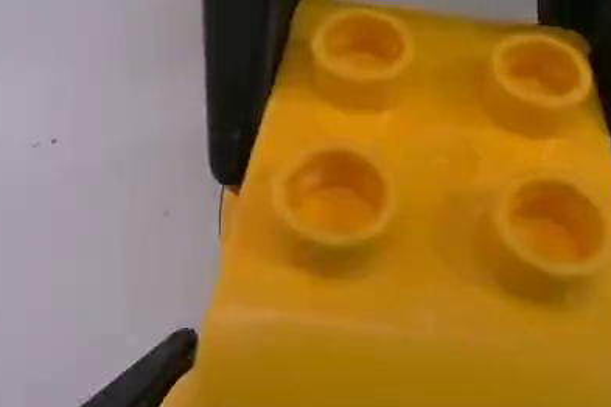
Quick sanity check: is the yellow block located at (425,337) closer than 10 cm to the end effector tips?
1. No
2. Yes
2. Yes
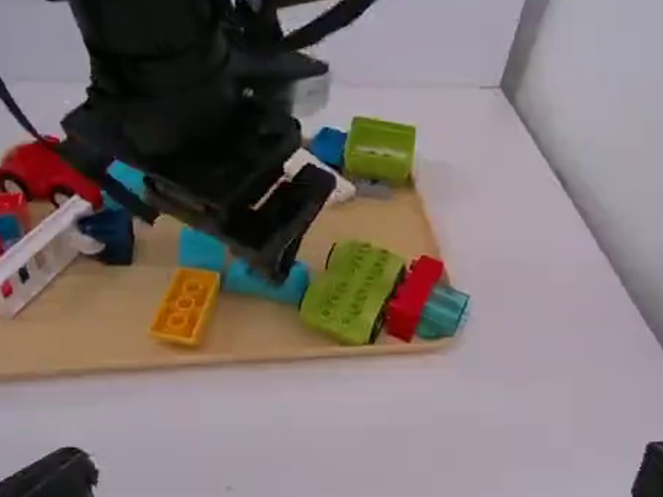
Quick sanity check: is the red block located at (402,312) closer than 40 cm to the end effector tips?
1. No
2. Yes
2. Yes
